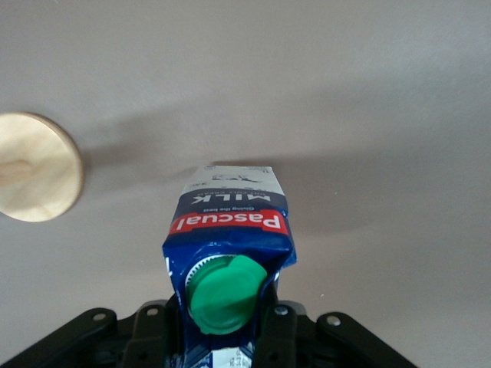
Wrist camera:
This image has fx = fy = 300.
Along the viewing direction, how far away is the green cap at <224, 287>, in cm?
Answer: 11.6 centimetres.
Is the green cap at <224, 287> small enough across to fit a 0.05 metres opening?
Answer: Yes.
